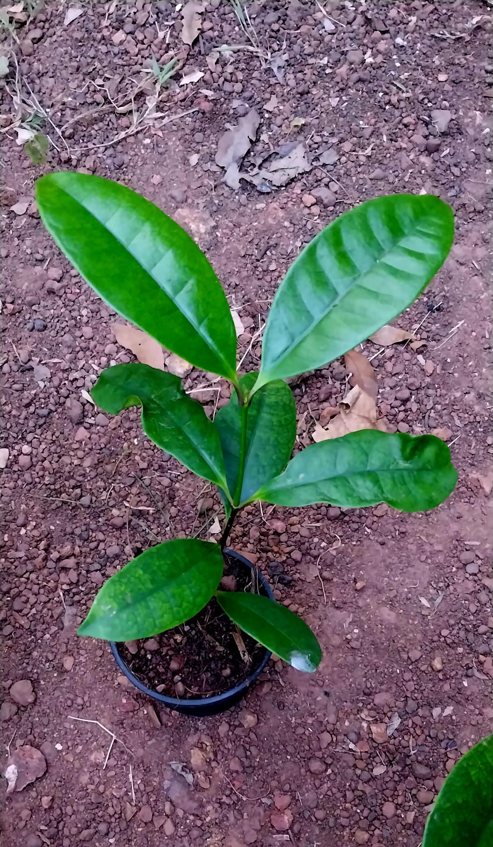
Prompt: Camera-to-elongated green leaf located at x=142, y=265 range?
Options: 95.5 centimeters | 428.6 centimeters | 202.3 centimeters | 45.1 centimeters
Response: 45.1 centimeters

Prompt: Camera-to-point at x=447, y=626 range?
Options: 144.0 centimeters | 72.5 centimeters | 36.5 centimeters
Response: 72.5 centimeters

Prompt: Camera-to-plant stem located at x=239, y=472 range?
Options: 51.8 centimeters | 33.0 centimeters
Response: 51.8 centimeters

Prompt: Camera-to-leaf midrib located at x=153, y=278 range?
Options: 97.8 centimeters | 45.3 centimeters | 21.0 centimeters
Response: 45.3 centimeters

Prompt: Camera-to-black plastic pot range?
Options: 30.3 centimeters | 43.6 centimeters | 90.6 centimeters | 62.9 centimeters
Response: 62.9 centimeters

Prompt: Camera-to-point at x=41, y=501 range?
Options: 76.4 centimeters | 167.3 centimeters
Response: 76.4 centimeters

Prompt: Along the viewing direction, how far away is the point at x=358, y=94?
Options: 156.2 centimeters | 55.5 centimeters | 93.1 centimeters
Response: 93.1 centimeters

